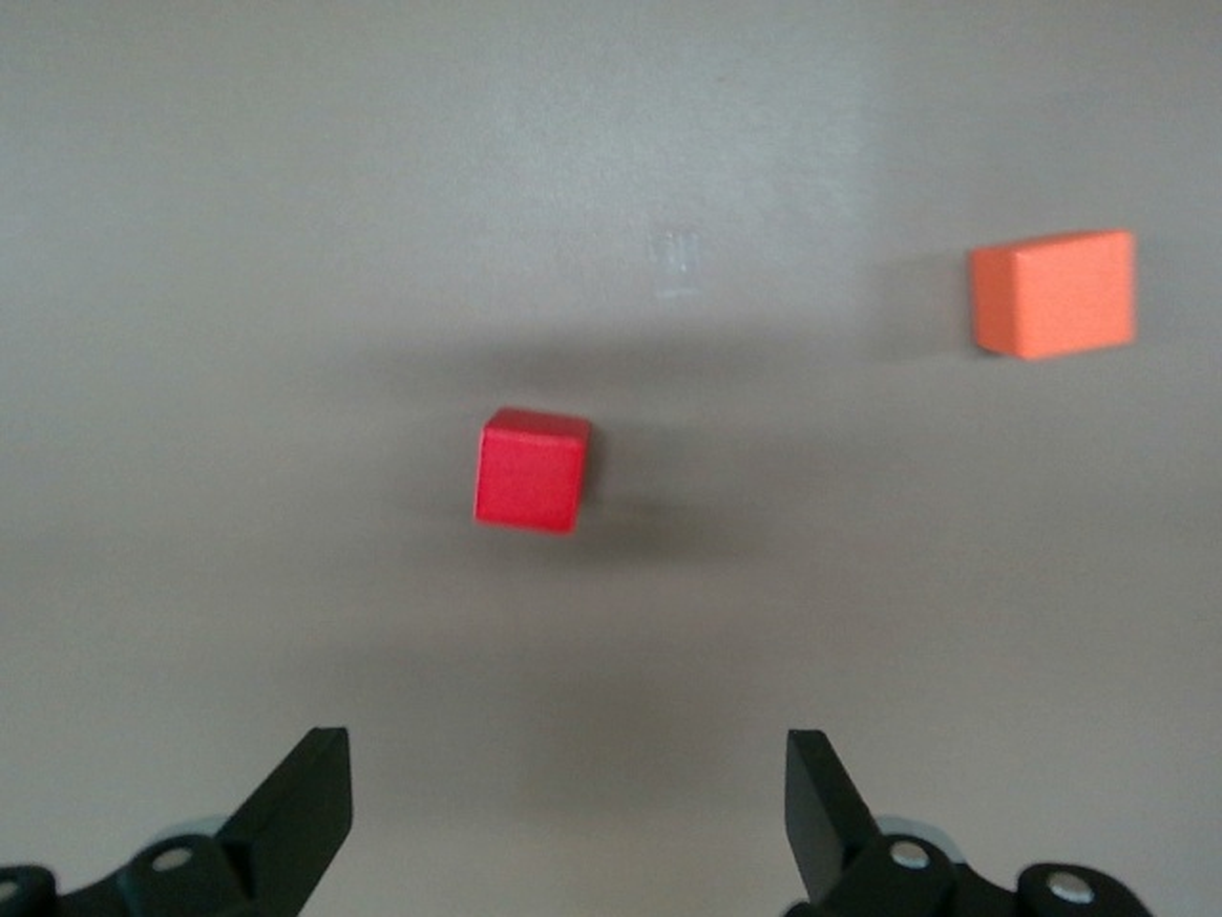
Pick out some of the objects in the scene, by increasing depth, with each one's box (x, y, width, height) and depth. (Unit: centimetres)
- orange block: [970, 229, 166, 130]; 32.6 cm
- red cube: [475, 407, 117, 126]; 35.4 cm

